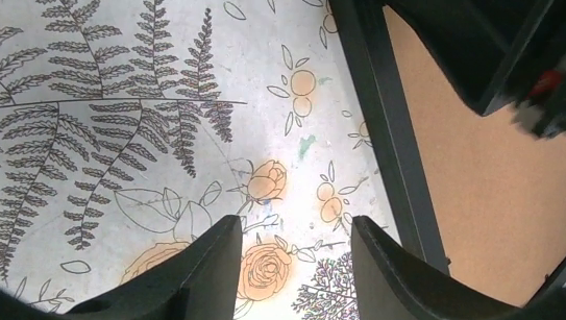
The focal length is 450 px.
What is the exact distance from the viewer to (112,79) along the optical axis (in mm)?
150

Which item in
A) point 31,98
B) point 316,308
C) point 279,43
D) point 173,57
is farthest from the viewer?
point 316,308

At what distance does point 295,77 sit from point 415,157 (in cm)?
7.5

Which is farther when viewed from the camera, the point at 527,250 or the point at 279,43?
the point at 527,250

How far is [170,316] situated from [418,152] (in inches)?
6.82

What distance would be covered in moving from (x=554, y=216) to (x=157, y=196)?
0.937 feet

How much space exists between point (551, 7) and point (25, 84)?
0.494 feet

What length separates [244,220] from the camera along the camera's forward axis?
0.608 feet

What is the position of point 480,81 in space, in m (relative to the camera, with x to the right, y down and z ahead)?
(0.067, -0.026, 0.148)

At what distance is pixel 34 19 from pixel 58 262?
0.077 m

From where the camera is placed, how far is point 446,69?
15.5 centimetres

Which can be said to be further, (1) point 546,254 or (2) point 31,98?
(1) point 546,254

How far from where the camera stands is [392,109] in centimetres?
20.4

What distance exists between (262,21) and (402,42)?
0.071 meters

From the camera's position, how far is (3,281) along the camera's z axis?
142 mm

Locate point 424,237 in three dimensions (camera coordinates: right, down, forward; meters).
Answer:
(0.075, 0.041, 0.233)

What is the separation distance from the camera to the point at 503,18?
14.2 centimetres

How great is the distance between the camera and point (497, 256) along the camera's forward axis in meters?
0.281

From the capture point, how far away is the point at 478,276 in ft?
0.895

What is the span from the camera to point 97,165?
15.1 centimetres

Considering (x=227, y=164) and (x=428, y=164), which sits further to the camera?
(x=428, y=164)

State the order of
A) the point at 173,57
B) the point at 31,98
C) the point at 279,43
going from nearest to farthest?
the point at 31,98 < the point at 173,57 < the point at 279,43

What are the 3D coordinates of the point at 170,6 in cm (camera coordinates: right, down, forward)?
(-3.8, -5.3, 15.6)
